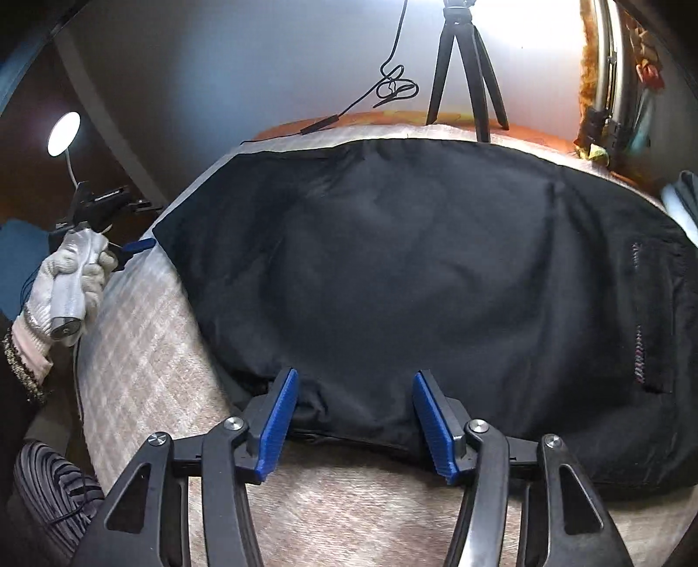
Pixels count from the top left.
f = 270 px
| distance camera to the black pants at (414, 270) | 16 cm. |
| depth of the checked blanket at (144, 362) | 19 cm. |
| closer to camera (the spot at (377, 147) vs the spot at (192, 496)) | The spot at (192, 496). |
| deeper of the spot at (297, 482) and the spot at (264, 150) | The spot at (264, 150). |
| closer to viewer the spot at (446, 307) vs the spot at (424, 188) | The spot at (446, 307). |
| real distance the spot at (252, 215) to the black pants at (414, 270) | 17 cm. |
